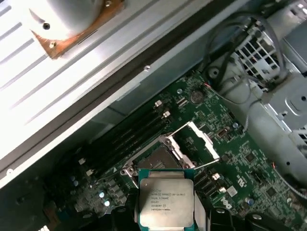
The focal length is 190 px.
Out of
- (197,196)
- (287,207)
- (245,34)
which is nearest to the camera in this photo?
(197,196)

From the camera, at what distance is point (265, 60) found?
0.251 meters

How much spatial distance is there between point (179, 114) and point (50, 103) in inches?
8.82

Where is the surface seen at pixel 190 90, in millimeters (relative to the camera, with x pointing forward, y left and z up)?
(297, -59, 42)

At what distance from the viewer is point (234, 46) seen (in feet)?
1.008

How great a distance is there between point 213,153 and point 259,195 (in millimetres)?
118

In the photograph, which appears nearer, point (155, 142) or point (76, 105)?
point (76, 105)

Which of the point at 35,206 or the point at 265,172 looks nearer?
the point at 35,206

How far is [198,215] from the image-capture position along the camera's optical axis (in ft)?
0.417

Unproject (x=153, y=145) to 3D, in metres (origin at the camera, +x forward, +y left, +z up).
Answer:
(0.294, 0.001, -0.043)

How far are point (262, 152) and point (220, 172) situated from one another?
71 mm

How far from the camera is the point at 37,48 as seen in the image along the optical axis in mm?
340

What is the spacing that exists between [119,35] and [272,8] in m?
0.233

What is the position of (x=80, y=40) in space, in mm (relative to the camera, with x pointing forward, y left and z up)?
(334, 129, 137)

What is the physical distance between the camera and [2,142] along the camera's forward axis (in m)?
0.324

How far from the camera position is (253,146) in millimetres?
290

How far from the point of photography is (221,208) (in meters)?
0.110

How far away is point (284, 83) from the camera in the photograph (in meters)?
0.222

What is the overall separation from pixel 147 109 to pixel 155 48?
0.501 ft

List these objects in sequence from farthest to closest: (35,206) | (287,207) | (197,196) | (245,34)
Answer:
(287,207) > (245,34) > (35,206) > (197,196)

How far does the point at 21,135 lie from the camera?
32.4 cm

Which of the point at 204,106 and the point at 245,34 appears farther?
the point at 204,106

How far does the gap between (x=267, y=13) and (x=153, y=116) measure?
0.649ft
